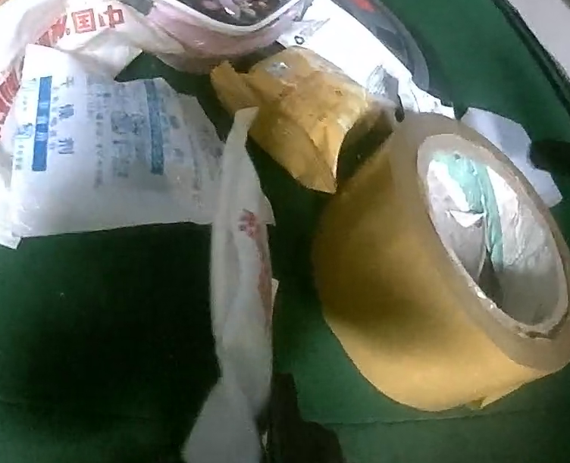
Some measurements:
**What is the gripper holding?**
The gripper can't be clearly made out, so it's not possible to tell whether it's holding anything.

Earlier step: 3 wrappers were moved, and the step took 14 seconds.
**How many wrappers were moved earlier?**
3 wrappers were moved in the earlier step.

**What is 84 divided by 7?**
12

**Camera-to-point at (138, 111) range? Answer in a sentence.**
The point at (138, 111) is at a depth of 13.4cm.

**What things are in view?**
There is a roll of tape, a white packet with blue print, a crumpled brown wrapper, a long white wrapper with red marks, and part of a clear container.

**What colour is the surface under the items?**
Dark green

